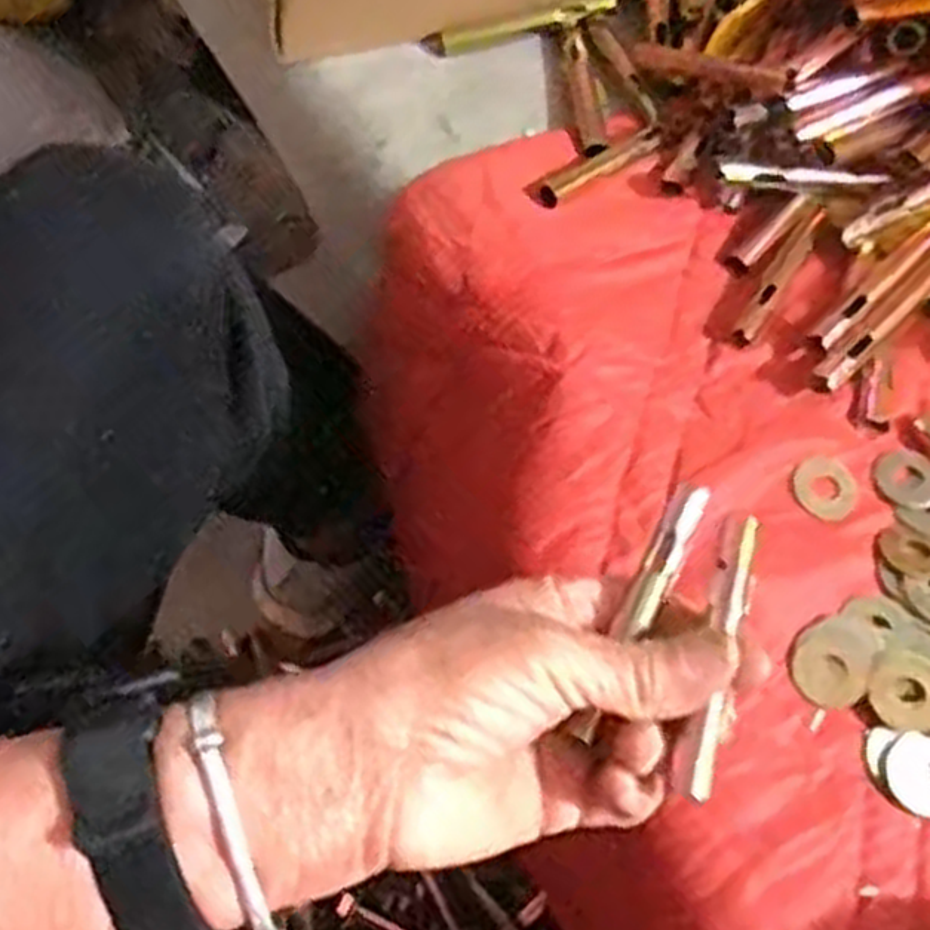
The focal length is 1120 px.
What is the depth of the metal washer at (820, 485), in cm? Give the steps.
Edge pixels: (791, 489), (858, 489)
Physical size ≈ 2.5 cm
Size in pixels = 858 - 791 = 67 px
Distance from the camera = focal length · physical size / size in pixels = 1120 · 2.5 / 67 = 41.8 cm
